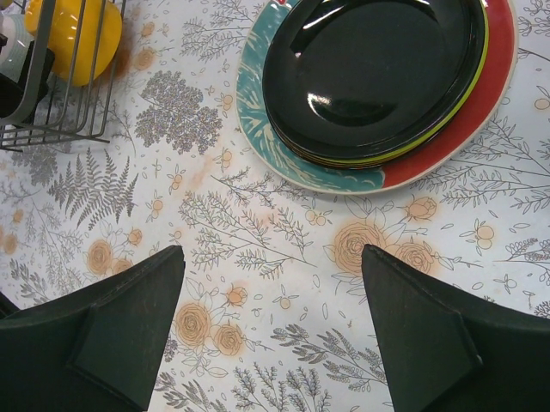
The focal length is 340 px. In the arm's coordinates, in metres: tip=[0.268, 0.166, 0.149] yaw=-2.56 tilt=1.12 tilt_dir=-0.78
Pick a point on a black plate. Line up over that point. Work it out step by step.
Black plate: pixel (363, 75)
Going straight down, the gripper lands at: (342, 264)
Error right in the image ≈ 0.032 m
Error up in the image ≈ 0.129 m
Image right, in the arm's axes = (cos(yaw), sin(yaw)) = (cos(-2.56), sin(-2.56)) = (-0.836, -0.549)
Image up, in the arm's axes = (-sin(yaw), cos(yaw)) = (0.549, -0.836)
Move = error right * image right + error up * image up = 0.032 * (-0.836, -0.549) + 0.129 * (0.549, -0.836) = (0.044, -0.125) m
Goal = tip + move = (0.268, 0.166) + (0.044, -0.125) = (0.312, 0.041) m
Length of the move = sqrt(0.044^2 + (-0.125)^2) = 0.133 m
Lined up before the move (within 0.02 m)? 0.133 >= 0.02, so no
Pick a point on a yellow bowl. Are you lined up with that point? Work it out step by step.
Yellow bowl: pixel (62, 42)
Going straight down, the gripper lands at: (342, 264)
Error right in the image ≈ -0.271 m
Error up in the image ≈ 0.234 m
Image right, in the arm's axes = (cos(yaw), sin(yaw)) = (cos(-2.56), sin(-2.56)) = (-0.836, -0.549)
Image up, in the arm's axes = (-sin(yaw), cos(yaw)) = (0.549, -0.836)
Move = error right * image right + error up * image up = -0.271 * (-0.836, -0.549) + 0.234 * (0.549, -0.836) = (0.355, -0.047) m
Goal = tip + move = (0.268, 0.166) + (0.355, -0.047) = (0.623, 0.119) m
Length of the move = sqrt(0.355^2 + (-0.047)^2) = 0.358 m
Lined up (within 0.02 m)? 0.358 >= 0.02, so no
